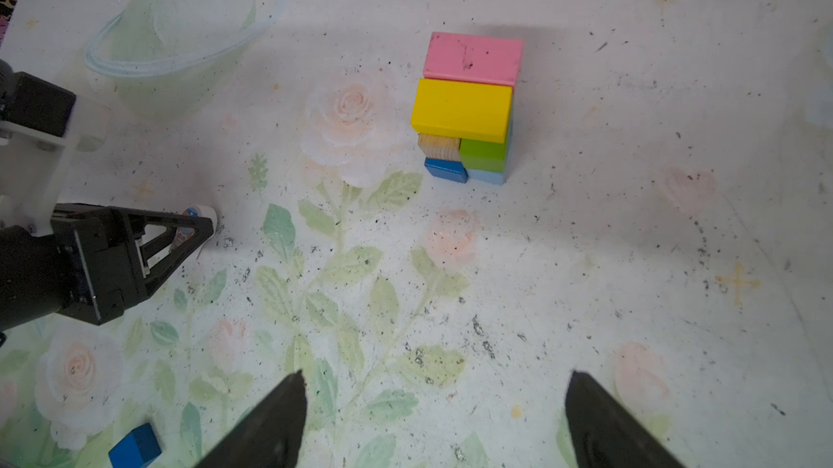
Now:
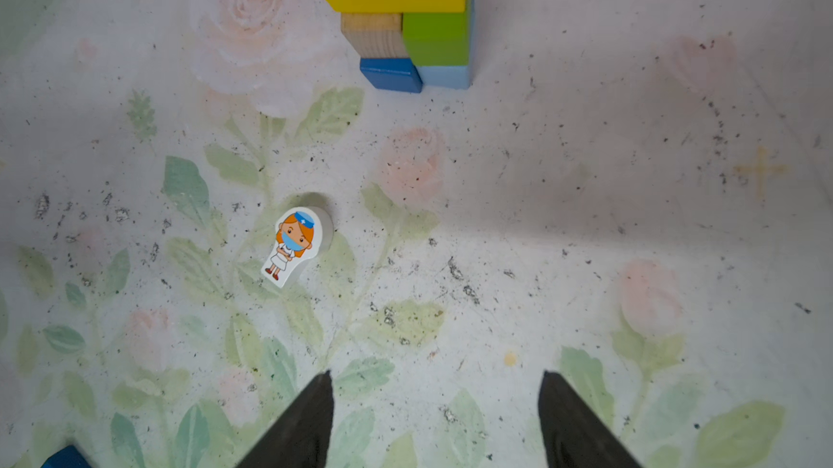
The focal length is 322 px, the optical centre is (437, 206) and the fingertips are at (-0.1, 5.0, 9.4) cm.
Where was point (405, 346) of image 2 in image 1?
[429, 384]
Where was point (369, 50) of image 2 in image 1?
[434, 154]
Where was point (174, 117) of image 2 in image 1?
[281, 176]
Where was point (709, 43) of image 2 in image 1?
[695, 175]
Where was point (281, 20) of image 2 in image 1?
[370, 118]
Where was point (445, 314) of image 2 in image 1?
[465, 363]
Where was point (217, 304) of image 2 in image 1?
[285, 324]
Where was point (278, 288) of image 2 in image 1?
[335, 318]
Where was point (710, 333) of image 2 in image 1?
[693, 418]
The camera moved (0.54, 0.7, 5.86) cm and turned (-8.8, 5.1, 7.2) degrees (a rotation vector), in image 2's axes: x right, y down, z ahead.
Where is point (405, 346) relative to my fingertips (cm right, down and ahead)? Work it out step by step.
Same point in image 1: (429, 384)
Lens distortion: small, but non-square pixels can throw off triangulation
Depth: about 20.7 cm
Right of the camera: about -2.0 cm
Down from the camera: about 8.3 cm
From the fingertips = (right, down, depth) - fingertips = (-2.0, 8.3, 20.7) - (-0.1, 5.0, 9.4) = (-1.9, 3.3, 11.3) cm
Between the fingers? no
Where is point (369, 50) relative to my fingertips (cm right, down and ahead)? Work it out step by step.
Same point in image 1: (434, 154)
Lens distortion: small, but non-square pixels can throw off triangulation
Depth: about 16.7 cm
Right of the camera: about -3.5 cm
Down from the camera: about -7.6 cm
From the fingertips = (right, down, depth) - fingertips = (-3.5, -7.6, 16.7) - (-0.1, 5.0, 9.4) = (-3.4, -12.6, 7.3) cm
Between the fingers? no
